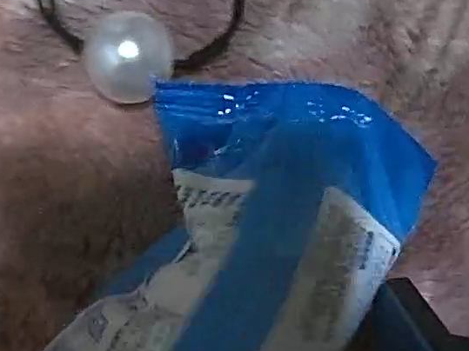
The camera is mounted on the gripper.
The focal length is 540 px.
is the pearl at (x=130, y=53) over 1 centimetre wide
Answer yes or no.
Yes

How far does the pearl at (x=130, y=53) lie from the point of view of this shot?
12.9 centimetres

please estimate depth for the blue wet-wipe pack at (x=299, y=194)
10.3 centimetres

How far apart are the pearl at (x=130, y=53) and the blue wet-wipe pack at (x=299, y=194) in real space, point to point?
5.5 centimetres

